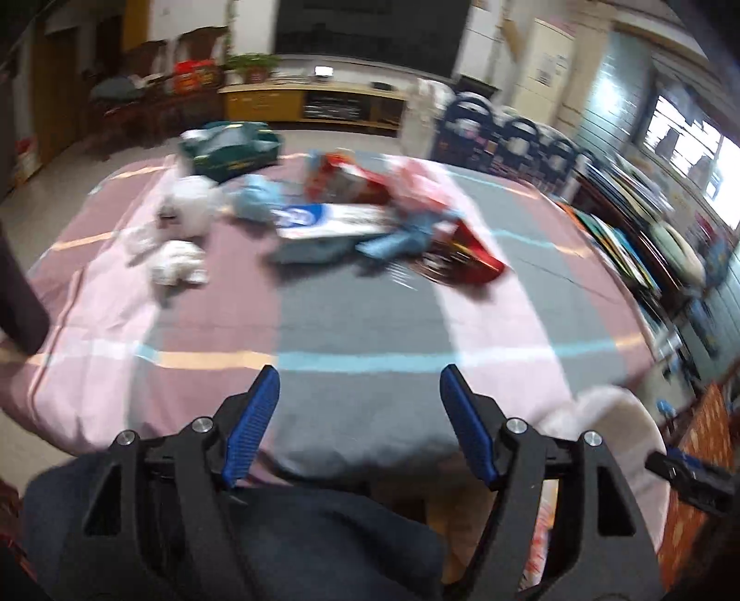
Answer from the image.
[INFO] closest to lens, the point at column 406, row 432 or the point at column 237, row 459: The point at column 237, row 459.
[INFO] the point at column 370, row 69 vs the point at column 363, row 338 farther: The point at column 370, row 69.
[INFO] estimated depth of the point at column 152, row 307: 22 cm.
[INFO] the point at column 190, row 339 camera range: 21 cm.
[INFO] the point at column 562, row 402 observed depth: 21 cm.
